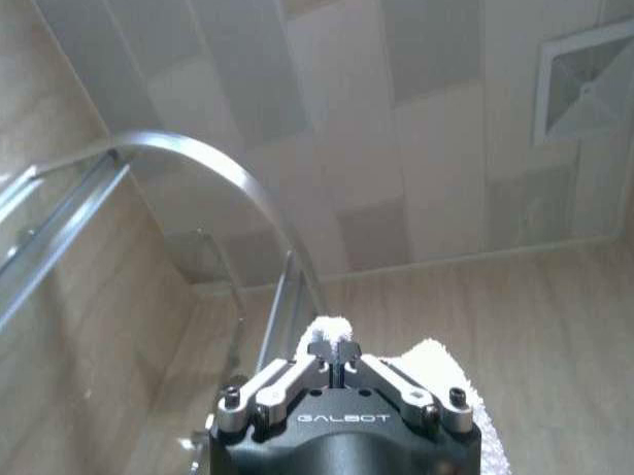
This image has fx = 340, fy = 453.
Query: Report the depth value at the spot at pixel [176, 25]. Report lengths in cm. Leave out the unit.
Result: 119.1
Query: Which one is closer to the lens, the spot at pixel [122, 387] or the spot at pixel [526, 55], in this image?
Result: spot at pixel [526, 55]
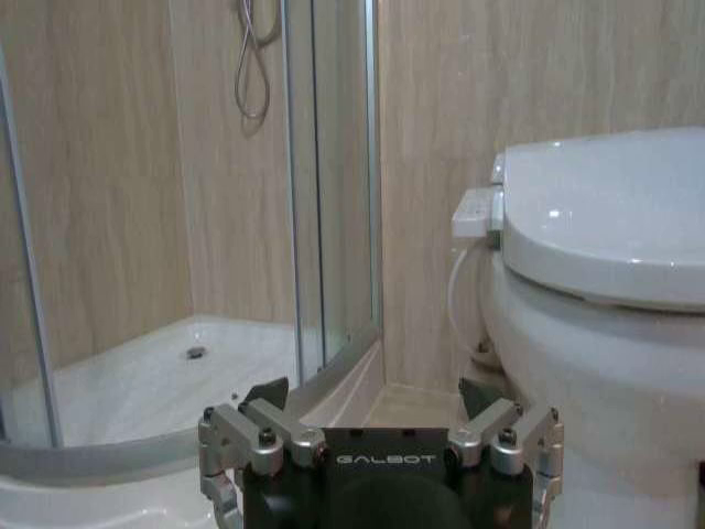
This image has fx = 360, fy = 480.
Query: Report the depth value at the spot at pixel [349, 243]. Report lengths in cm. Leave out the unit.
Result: 112.7
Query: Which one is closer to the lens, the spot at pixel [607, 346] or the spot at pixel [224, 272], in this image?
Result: spot at pixel [607, 346]
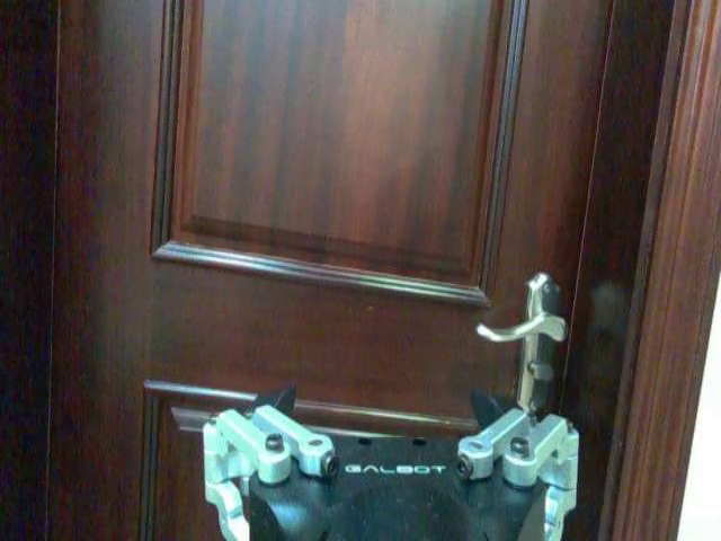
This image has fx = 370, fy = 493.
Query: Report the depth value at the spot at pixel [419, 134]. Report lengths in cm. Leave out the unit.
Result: 46.5
